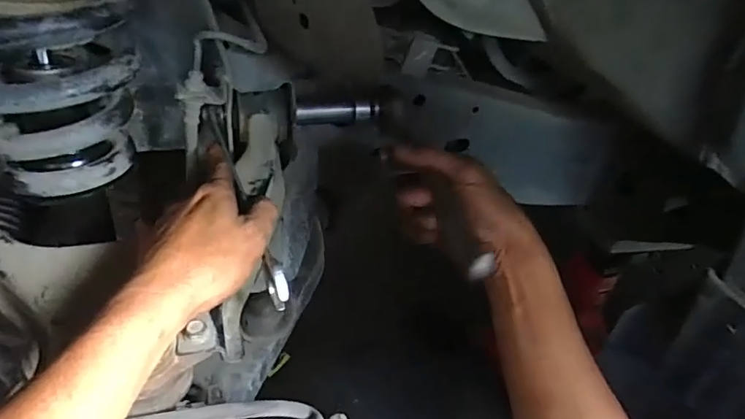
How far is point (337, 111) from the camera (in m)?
0.469
